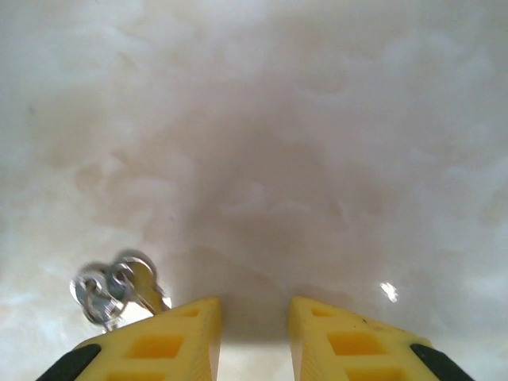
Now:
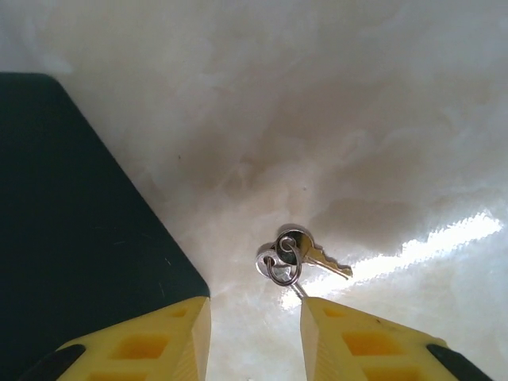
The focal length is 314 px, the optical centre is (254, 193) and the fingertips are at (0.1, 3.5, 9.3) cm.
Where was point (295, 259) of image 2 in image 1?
[123, 294]
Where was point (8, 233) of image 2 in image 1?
out of view
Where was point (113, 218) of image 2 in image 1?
out of view
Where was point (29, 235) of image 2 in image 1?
out of view
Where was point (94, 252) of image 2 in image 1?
out of view
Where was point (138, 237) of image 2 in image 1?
out of view
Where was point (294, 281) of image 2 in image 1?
[112, 320]
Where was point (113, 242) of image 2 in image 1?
out of view
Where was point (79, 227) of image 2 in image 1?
out of view
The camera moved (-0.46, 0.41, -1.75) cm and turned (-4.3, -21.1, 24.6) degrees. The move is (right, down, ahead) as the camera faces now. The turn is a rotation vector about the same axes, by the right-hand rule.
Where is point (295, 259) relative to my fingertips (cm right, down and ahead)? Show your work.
Match in image 1: (123, 294)
Lens distortion: small
Corrected for the turn = (123, 294) rotated by (4.3, 21.1, -24.6) degrees = (288, 282)
Shift in y = 282 − 259 = 23 px
Pixels from centre = 282 − 193 = 89 px
Depth = (focal length × move down − pixels from centre × move ahead) / shift = (314 × 0.41 − 89 × (-1.75)) / 23 = (128.74 − (-155.75)) / 23 = 284.49 / 23 = 12.4 cm
Right of the camera = (x − centre x) × depth / focal length = (295 − 254) × 12.4 / 314 = 1.6 cm
Down from the camera = (y − centre y) × depth / focal length = (259 − 193) × 12.4 / 314 = 2.6 cm
Offset = (right, down, depth) − fingertips = (1.6, 2.6, 12.4) − (0.1, 3.5, 9.3) = (1.5, -0.9, 3.1) cm
Would closing now pinch that exact spot? no
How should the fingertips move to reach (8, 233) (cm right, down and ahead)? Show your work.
Match in image 1: out of view, so can't triangulate
Depth ≈ 8.2 cm
Right of the camera = (x − centre x) × depth / focal length = (8 − 254) × 8.2 / 314 = -6.4 cm
Down from the camera = (y − centre y) × depth / focal length = (233 − 193) × 8.2 / 314 = 1.0 cm
Offset = (right, down, depth) − fingertips = (-6.4, 1.0, 8.2) − (0.1, 3.5, 9.3) = (-6.5, -2.5, -1.1) cm
Would closing now pinch that exact spot? no
